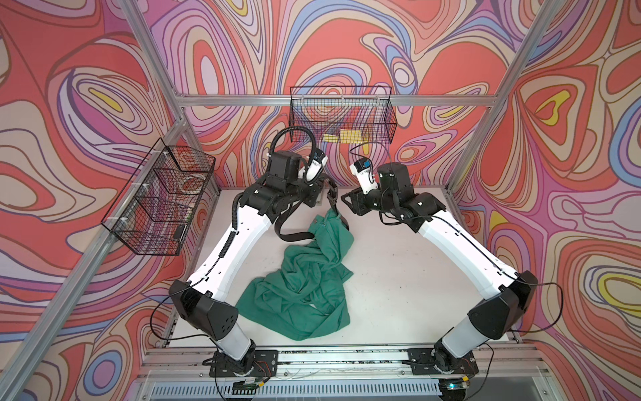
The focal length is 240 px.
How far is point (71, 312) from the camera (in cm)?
50.9
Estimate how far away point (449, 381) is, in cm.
73.0
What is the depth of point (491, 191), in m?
0.974
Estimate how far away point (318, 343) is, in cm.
79.0
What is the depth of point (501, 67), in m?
0.843
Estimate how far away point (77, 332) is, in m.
0.554
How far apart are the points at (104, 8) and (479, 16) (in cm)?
105.3
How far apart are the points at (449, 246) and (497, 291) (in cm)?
10.8
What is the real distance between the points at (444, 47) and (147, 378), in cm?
139.8
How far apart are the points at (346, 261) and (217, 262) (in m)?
0.592
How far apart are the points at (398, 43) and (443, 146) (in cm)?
49.4
